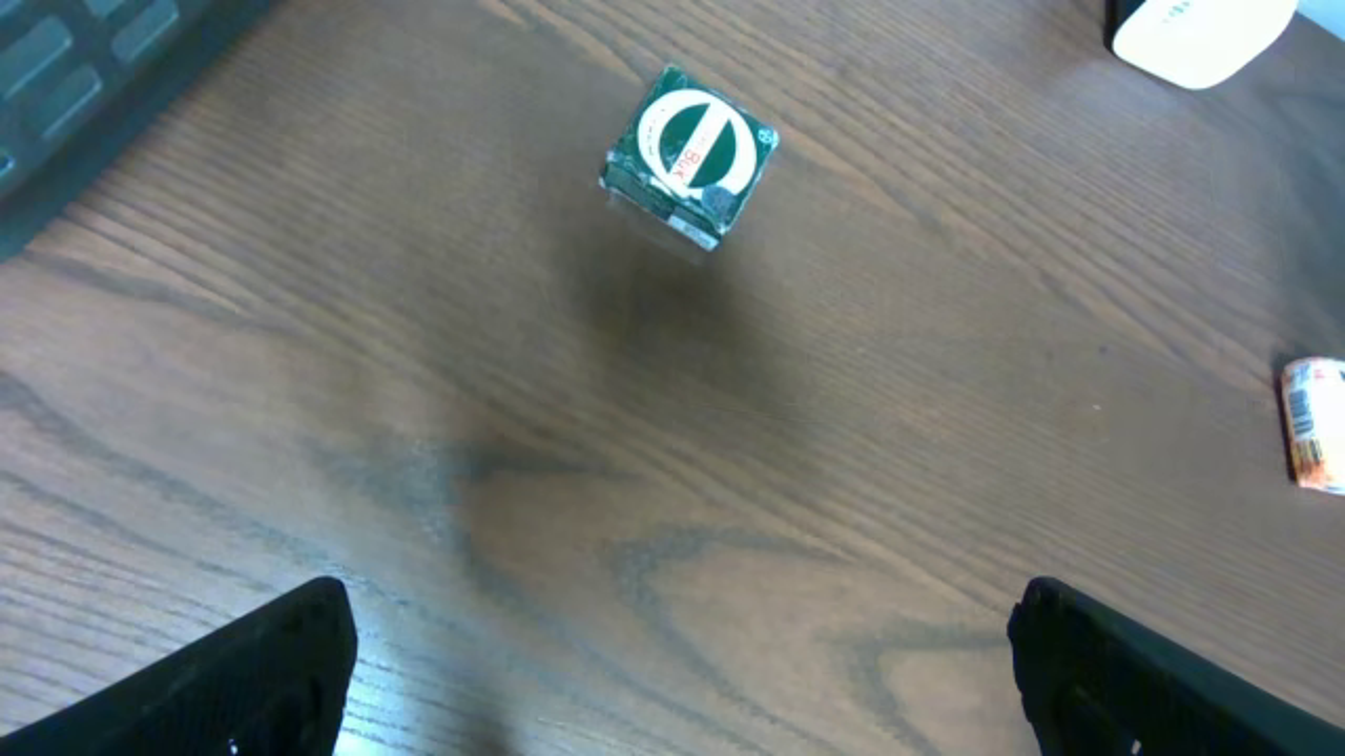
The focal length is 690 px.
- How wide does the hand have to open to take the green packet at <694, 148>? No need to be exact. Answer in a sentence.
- That'd be about 6 cm.
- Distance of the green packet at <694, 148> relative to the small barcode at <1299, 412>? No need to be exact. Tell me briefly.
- Around 40 cm, point to point.
